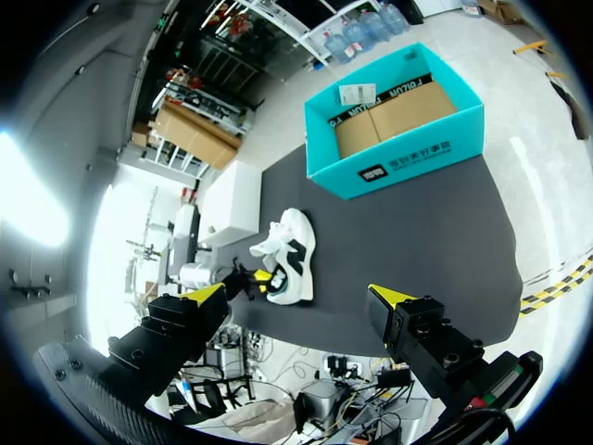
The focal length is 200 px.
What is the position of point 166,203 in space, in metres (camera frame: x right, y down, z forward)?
(-3.206, -0.356, 4.040)

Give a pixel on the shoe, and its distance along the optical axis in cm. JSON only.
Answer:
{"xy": [299, 243], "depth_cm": 54.4}

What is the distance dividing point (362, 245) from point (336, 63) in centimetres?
269.1

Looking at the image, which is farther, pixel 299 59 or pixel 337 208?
pixel 299 59

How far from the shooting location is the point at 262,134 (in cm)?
281.2

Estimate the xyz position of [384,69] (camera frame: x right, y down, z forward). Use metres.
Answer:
(0.236, -0.401, 0.380)

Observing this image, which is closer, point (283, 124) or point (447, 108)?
point (447, 108)

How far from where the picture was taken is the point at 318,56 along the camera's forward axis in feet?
6.537

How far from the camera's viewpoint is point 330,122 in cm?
59.7

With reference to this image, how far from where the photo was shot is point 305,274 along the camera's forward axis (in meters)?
0.528

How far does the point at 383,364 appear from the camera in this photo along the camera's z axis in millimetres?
797

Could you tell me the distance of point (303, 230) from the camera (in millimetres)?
555

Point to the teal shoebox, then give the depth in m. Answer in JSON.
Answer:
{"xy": [399, 152], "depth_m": 0.323}

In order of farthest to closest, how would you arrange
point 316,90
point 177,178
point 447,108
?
point 177,178 → point 316,90 → point 447,108

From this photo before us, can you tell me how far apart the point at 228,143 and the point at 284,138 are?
5.193 feet

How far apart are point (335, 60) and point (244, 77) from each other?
2.750 meters

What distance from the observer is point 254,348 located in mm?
1726

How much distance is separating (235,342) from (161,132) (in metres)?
3.660

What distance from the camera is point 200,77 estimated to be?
2.588m
